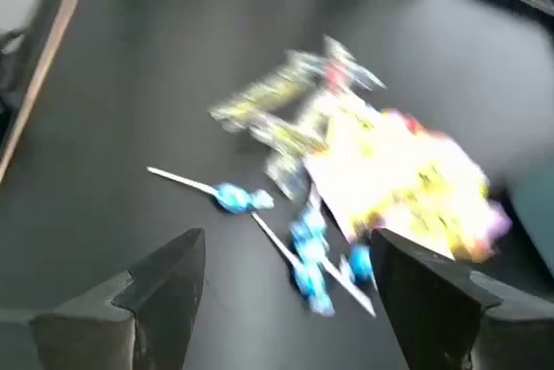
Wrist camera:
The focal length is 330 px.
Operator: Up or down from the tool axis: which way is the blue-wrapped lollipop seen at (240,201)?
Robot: down
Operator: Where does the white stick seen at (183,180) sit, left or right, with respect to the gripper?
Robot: left
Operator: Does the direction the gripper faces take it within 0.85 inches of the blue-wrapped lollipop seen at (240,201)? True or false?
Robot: false
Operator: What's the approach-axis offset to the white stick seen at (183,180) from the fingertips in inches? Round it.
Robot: approx. 6 inches
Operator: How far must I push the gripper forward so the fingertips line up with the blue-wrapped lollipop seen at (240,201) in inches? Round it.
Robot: approx. 6 inches
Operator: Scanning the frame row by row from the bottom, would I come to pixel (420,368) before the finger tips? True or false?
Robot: true
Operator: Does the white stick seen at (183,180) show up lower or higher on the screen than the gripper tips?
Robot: higher
